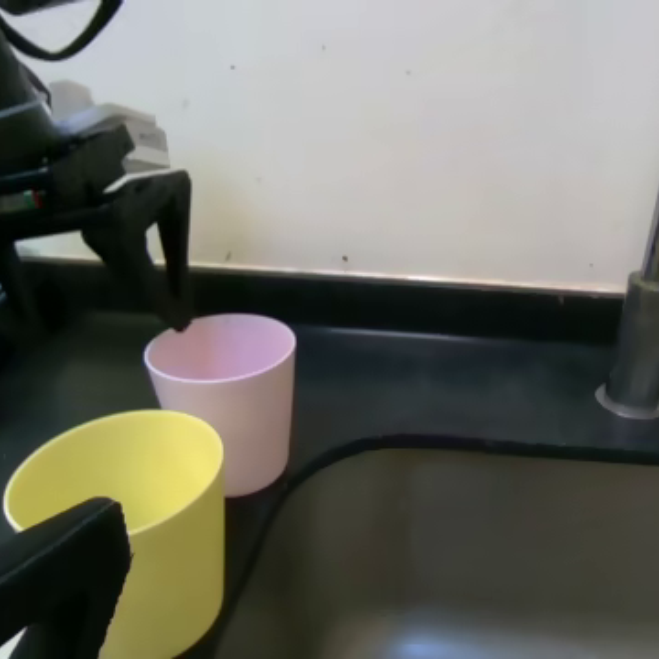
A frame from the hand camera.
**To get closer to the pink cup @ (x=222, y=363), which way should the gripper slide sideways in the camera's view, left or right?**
left

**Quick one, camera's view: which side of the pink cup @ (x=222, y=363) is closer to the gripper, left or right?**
right

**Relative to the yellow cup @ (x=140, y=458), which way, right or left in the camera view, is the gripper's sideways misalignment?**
right

